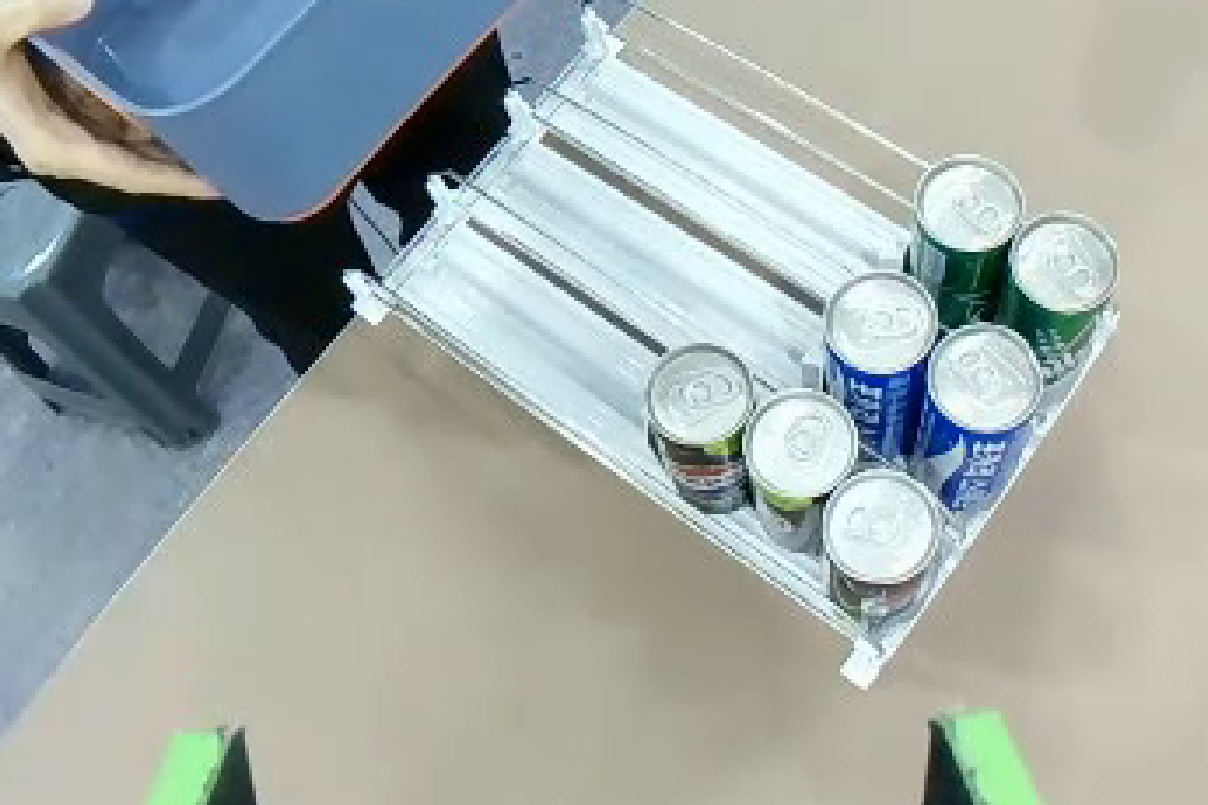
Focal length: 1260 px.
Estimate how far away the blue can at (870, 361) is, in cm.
55.6
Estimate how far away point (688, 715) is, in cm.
64.2
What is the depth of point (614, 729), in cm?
64.5
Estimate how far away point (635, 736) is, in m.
0.641
